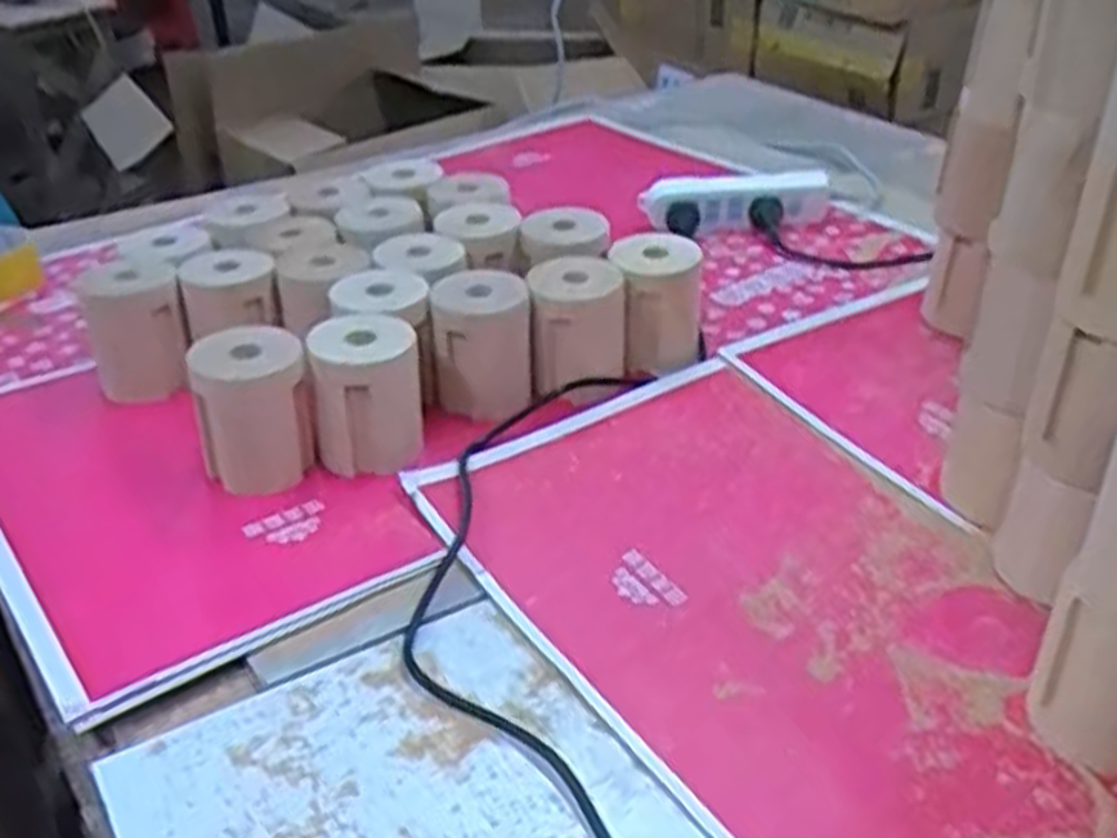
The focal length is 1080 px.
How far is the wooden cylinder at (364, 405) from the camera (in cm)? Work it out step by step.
Edges: (364, 313), (364, 473)
Real size ≈ 11.9 cm
Apparent size = 473 - 313 = 160 px
Distance from the camera = focal length · real size / apparent size = 1080 · 11.9 / 160 = 80.3 cm
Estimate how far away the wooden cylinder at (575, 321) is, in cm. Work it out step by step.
Edges: (573, 256), (584, 405)
Real size ≈ 12.1 cm
Apparent size = √((584 - 573)² + (405 - 256)²) = 149 px
Distance from the camera = focal length · real size / apparent size = 1080 · 12.1 / 149 = 87.7 cm
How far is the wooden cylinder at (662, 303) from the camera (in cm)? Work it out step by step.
Edges: (655, 232), (655, 375)
Real size ≈ 12.1 cm
Apparent size = 375 - 232 = 143 px
Distance from the camera = focal length · real size / apparent size = 1080 · 12.1 / 143 = 91.4 cm
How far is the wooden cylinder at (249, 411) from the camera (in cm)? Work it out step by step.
Edges: (249, 325), (249, 496)
Real size ≈ 12.5 cm
Apparent size = 496 - 325 = 171 px
Distance from the camera = focal length · real size / apparent size = 1080 · 12.5 / 171 = 78.9 cm
